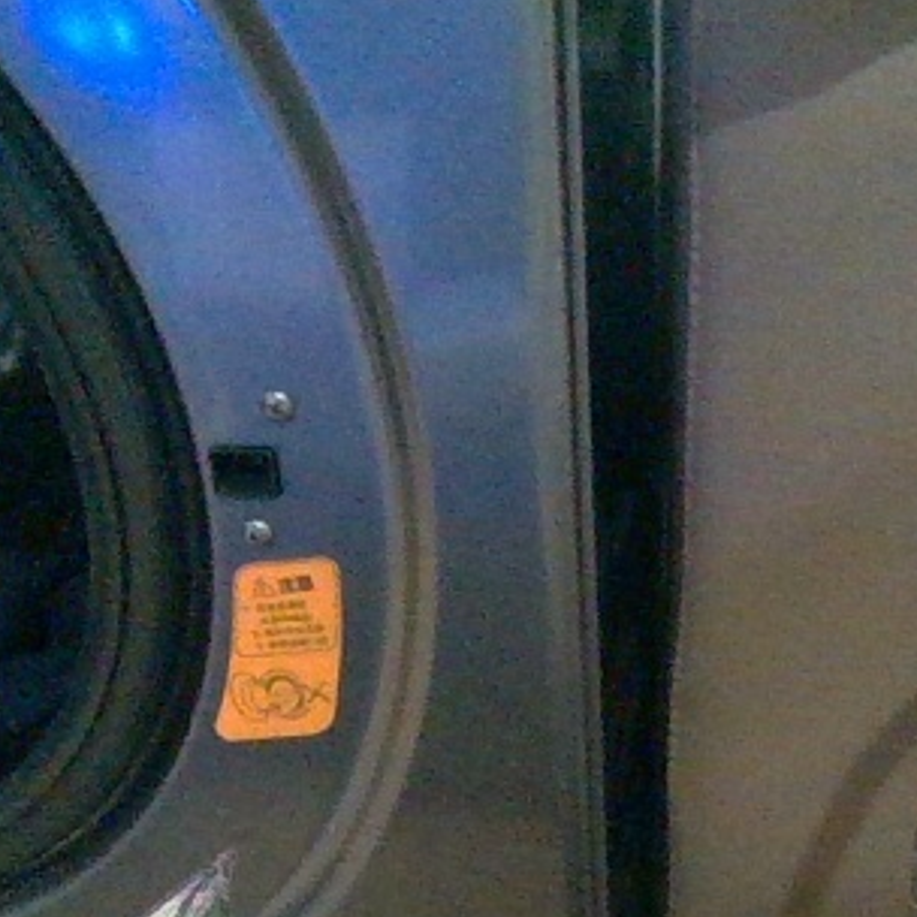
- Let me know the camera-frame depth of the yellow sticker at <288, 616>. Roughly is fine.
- Estimated at 34 cm.
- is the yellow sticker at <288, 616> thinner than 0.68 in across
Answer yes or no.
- no
